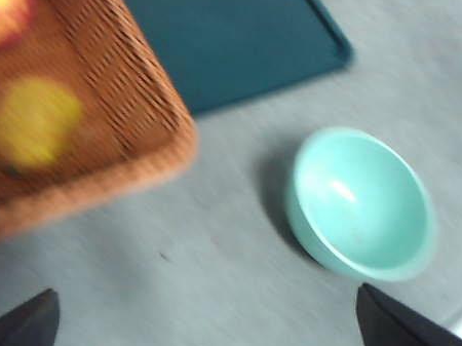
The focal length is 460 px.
the teal bowl at <360, 215> horizontal offset from tool tip	Right by 13.2 cm.
distance from camera to the teal bowl at <360, 215>	41.3 cm.
